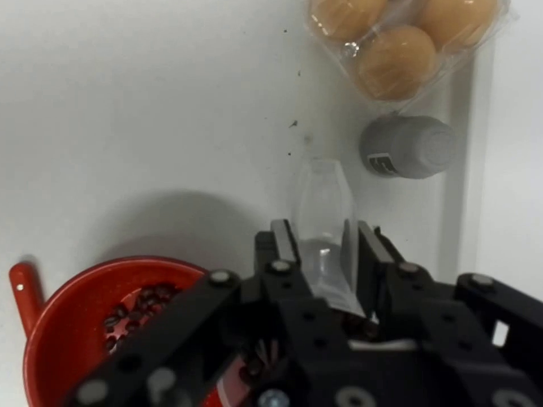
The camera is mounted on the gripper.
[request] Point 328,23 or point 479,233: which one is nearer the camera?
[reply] point 328,23
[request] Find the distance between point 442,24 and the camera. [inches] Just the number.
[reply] 10.0
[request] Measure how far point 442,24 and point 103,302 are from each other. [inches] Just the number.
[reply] 11.2
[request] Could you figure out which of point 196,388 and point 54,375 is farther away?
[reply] point 54,375
